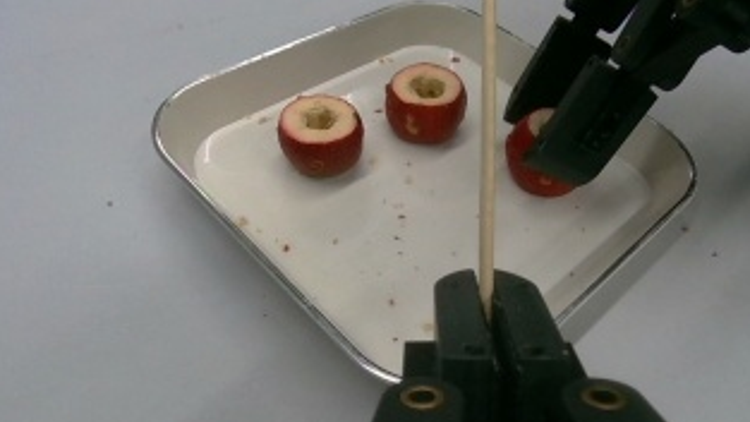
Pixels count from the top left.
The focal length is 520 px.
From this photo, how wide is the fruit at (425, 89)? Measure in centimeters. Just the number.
2.9

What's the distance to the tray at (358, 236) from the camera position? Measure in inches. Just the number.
6.8

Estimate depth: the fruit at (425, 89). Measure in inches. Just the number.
7.8

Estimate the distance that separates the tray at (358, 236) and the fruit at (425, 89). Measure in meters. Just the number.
0.067

